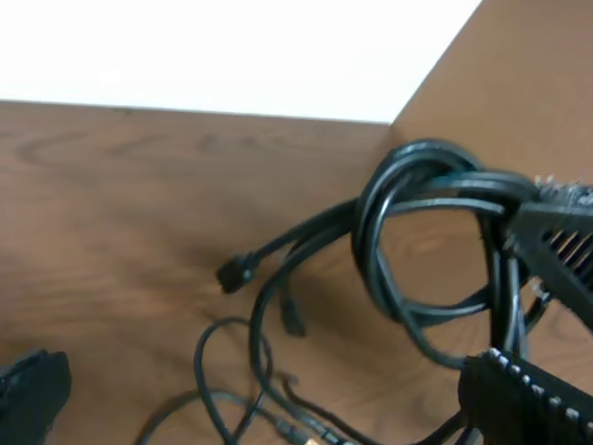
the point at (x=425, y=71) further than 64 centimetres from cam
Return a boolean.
True
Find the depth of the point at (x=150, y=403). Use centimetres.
Approximately 36.1 centimetres.
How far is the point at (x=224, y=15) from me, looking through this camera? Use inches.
23.4 inches or so.
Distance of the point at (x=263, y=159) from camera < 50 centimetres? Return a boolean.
False
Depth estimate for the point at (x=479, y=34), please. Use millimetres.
Its depth is about 879 millimetres.
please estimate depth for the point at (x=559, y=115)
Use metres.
I'd say 0.796 metres.
